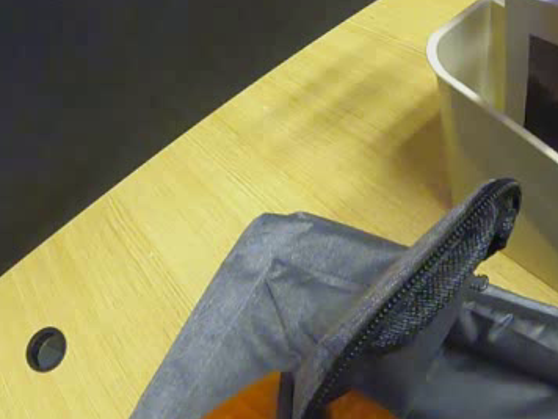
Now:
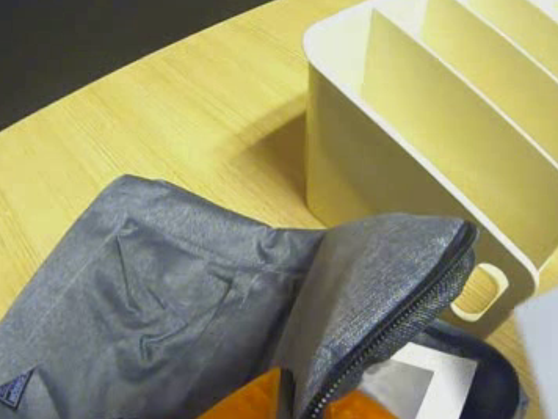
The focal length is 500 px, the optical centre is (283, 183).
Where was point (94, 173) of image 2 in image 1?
[237, 209]
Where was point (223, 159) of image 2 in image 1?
[367, 178]
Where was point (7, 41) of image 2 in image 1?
[120, 85]
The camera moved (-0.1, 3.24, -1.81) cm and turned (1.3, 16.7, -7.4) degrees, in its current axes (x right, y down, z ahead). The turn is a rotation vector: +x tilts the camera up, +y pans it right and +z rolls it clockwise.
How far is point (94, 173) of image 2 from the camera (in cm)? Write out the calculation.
In image 1: (237, 209)
Lens distortion: too large to triangulate
Depth by eye ≈ 50.7 cm
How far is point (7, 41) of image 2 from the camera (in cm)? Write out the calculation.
In image 1: (120, 85)
Lens distortion: too large to triangulate
Depth by eye ≈ 45.0 cm
